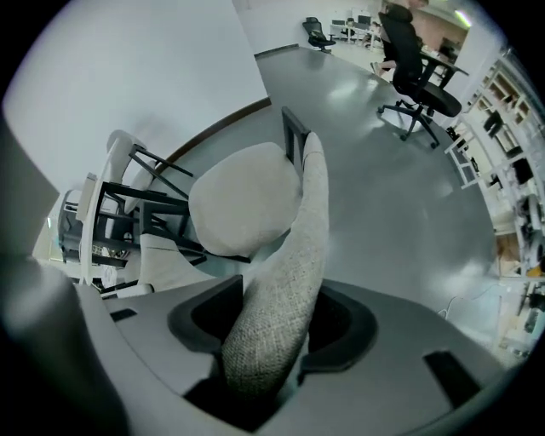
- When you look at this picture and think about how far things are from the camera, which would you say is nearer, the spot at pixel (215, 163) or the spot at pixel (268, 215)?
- The spot at pixel (268, 215) is nearer the lens.
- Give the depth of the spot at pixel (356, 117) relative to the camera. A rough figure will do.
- About 86 centimetres.
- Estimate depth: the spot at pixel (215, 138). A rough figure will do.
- I'd estimate 118 centimetres.
